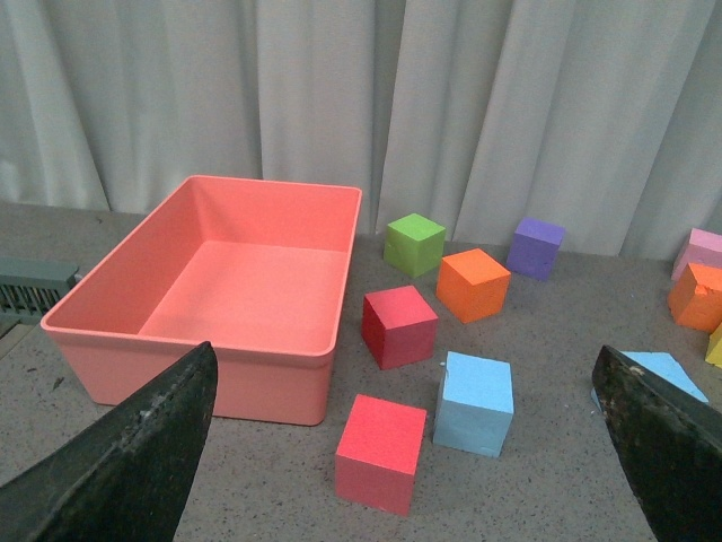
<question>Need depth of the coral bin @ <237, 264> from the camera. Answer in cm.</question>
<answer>63.8 cm.</answer>
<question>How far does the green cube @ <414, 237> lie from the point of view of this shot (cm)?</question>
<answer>61.8 cm.</answer>
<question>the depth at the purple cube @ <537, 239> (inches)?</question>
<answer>24.7 in.</answer>
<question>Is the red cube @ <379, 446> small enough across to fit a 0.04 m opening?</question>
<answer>No.</answer>
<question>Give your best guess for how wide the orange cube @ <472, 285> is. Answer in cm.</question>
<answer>8.5 cm.</answer>
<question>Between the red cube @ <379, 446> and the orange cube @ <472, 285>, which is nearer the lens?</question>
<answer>The red cube.</answer>
